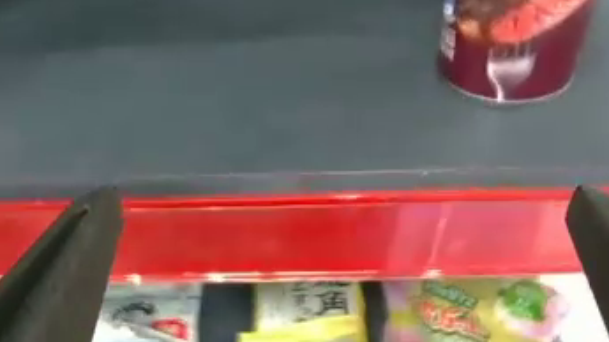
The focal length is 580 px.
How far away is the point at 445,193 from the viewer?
0.25 metres

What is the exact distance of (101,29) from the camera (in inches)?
14.57

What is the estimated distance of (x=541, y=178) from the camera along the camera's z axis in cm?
24.9

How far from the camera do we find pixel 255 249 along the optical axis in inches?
10.33

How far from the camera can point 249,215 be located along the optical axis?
25.3 cm

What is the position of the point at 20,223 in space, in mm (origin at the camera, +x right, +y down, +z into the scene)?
(-132, 24, 264)

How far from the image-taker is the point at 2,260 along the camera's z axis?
275mm

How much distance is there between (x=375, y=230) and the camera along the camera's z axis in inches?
10.03

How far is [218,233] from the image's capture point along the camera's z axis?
0.26 metres

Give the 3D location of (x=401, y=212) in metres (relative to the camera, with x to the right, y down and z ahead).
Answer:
(0.042, 0.018, 0.251)

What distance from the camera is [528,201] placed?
24.7cm

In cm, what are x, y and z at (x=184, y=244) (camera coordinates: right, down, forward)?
(-5.5, 3.4, 26.2)

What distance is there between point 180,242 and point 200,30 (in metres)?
0.15
